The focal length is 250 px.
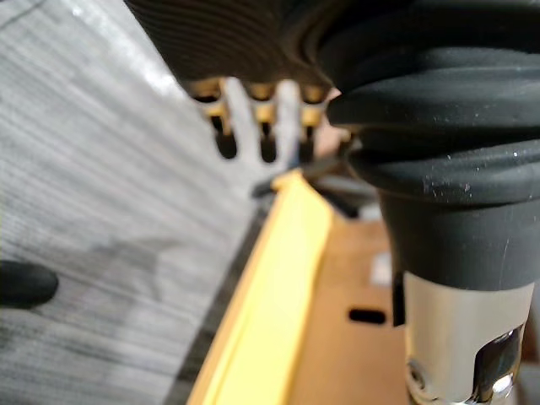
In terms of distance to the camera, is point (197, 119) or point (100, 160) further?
point (197, 119)

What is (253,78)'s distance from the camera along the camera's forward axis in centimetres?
9.7

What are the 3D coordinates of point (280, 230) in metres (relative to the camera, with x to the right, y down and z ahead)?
(0.003, 0.042, 0.570)

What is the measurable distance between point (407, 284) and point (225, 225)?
674 millimetres

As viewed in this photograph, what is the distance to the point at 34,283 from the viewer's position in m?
0.441

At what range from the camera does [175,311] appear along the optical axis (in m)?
0.587

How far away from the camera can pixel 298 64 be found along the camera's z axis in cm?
8.6

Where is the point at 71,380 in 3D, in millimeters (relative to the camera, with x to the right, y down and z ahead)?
(-367, 297, 452)

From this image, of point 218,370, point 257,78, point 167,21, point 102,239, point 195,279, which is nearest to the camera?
point 167,21

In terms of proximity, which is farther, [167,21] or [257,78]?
[257,78]

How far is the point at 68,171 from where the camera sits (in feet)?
1.653

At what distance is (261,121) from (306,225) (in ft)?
1.581

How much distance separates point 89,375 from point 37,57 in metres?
0.615

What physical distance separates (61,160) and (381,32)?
632mm

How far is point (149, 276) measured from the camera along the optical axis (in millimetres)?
566

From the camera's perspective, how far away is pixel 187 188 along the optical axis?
0.661m

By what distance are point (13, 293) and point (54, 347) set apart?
114mm

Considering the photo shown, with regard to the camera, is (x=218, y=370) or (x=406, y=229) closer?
(x=406, y=229)

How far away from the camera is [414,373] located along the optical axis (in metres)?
0.068

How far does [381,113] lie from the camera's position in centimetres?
5.5

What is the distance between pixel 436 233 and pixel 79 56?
75.4 centimetres

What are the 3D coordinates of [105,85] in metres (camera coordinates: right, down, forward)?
(-0.387, -0.280, 0.571)

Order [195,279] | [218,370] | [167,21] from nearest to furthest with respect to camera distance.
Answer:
[167,21] < [218,370] < [195,279]
